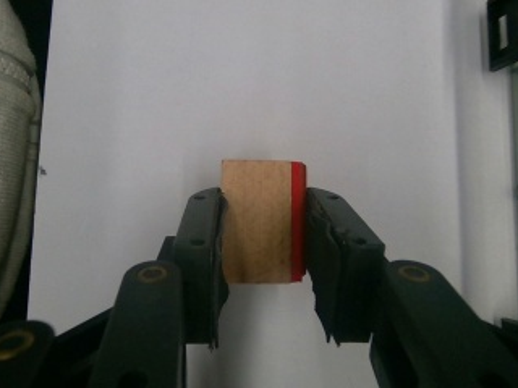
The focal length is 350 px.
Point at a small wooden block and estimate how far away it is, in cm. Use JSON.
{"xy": [261, 183], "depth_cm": 9.2}
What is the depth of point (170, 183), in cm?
12.8
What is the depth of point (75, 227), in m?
0.125
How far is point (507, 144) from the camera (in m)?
0.134
